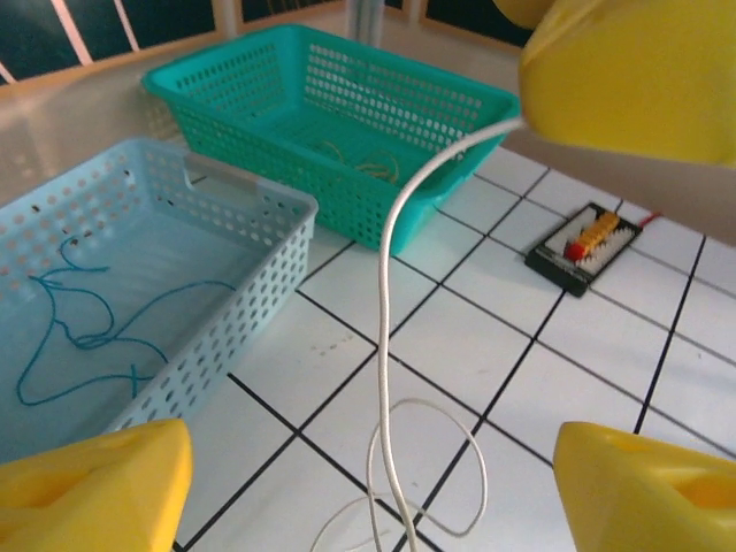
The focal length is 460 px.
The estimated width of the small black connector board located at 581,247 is 3 in.
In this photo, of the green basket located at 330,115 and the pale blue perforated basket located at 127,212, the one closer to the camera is the pale blue perforated basket.
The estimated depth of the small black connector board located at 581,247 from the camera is 18 in.
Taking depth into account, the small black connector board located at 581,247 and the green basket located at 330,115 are 15 in apart.
